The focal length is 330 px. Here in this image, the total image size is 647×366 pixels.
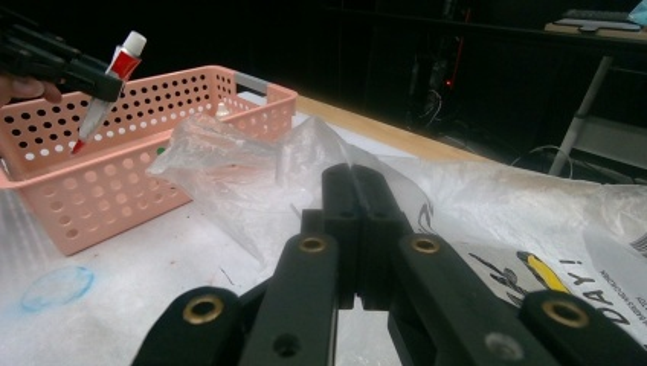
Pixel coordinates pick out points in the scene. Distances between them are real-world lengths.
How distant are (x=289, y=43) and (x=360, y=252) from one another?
149.6 centimetres

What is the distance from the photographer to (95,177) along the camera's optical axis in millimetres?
274

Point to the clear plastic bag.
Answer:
[229, 176]

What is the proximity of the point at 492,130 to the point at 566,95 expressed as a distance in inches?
15.08

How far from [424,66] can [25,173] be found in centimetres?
173.6

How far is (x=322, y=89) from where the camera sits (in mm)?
1529

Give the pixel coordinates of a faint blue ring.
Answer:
[58,287]

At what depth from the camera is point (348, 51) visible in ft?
4.815

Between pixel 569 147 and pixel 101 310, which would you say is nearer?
pixel 101 310

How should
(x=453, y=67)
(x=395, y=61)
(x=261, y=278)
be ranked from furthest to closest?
(x=453, y=67) → (x=395, y=61) → (x=261, y=278)

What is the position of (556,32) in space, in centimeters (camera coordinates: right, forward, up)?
(59.0, 83.2, 38.0)

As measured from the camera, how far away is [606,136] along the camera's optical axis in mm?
1273

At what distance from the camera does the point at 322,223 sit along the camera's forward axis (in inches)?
3.27

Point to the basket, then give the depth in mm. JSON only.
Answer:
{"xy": [115, 176], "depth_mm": 286}

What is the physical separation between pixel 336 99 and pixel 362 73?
0.550 feet

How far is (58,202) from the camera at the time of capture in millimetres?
264

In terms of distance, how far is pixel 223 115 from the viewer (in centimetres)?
53.7

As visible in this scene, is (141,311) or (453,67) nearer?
(141,311)

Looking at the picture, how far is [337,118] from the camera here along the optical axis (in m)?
0.579

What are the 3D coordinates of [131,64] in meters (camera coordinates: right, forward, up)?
(-0.174, 0.301, 0.108)
